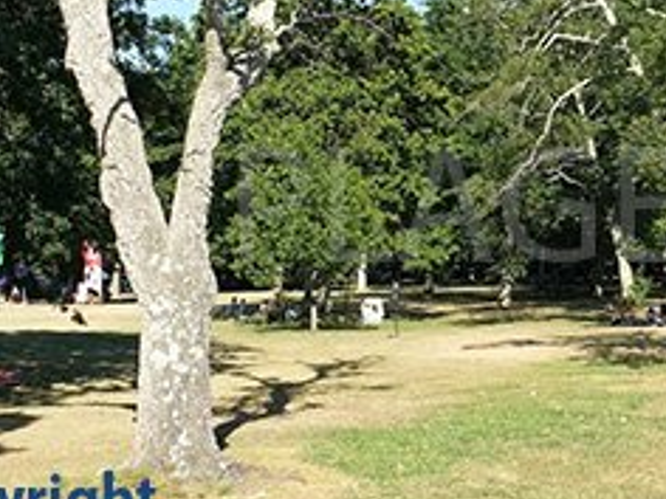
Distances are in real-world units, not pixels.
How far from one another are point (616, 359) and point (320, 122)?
15.9m

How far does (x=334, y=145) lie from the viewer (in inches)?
1605

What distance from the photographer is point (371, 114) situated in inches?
1643

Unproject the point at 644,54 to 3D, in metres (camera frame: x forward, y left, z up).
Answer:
(22.43, -5.66, 3.54)

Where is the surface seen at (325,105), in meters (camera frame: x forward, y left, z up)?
(40.61, 0.21, 4.61)

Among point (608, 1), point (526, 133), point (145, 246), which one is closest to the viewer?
point (145, 246)

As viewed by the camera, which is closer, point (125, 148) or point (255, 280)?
point (125, 148)

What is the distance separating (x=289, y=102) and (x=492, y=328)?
9609 millimetres

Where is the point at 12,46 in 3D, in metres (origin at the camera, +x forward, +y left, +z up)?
(19.92, 4.86, 3.12)

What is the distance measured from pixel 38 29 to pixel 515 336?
60.3 feet

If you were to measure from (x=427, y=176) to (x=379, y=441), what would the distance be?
1218 inches

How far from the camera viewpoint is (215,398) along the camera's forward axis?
21.1m

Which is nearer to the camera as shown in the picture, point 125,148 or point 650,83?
point 125,148

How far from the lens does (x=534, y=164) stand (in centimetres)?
3630

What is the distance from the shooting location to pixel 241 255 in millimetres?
39113

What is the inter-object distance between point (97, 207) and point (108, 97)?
11294 millimetres

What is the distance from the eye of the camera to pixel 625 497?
1238 cm

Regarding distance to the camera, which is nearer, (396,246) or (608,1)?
(608,1)

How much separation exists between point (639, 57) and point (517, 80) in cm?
955

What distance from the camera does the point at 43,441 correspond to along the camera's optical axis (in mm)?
16978

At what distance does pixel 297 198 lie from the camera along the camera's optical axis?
3795 cm

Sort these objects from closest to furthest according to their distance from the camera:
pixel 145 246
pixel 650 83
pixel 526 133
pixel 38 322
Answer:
pixel 145 246 < pixel 650 83 < pixel 526 133 < pixel 38 322

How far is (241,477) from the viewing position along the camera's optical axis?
13488mm
